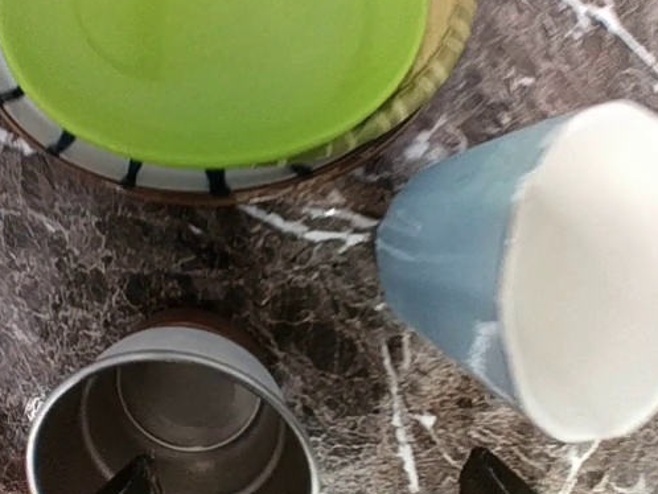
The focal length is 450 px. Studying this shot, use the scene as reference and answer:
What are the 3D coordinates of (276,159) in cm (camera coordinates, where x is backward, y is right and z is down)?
(-12.7, -1.5, -2.5)

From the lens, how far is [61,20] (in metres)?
0.118

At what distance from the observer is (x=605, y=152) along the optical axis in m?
0.090

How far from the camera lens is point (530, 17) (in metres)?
0.207

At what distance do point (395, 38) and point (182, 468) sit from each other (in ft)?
0.597

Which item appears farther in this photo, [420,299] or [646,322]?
[420,299]

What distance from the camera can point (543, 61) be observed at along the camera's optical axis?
210 millimetres

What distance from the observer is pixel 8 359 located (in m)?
0.159

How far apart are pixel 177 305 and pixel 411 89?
0.122m

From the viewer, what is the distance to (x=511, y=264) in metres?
0.083

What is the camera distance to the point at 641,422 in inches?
3.73

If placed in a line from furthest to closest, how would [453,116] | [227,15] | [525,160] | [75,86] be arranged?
[453,116] → [227,15] → [75,86] → [525,160]

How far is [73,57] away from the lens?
11.9 cm

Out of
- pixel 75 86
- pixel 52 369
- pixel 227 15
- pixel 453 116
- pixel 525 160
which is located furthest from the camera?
pixel 453 116

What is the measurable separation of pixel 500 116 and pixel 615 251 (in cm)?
13.0

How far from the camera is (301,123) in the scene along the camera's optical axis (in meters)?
0.134

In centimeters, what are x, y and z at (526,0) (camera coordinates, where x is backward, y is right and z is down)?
(-20.7, 11.0, -13.3)

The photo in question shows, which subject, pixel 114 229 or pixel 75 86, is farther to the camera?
pixel 114 229

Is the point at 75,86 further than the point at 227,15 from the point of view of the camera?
No

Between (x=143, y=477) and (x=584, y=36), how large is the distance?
0.946 feet

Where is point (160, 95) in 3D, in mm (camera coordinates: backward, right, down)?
(-131, -53, -48)

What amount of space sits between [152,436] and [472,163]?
16.5 cm

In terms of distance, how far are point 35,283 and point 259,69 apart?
12.6 cm
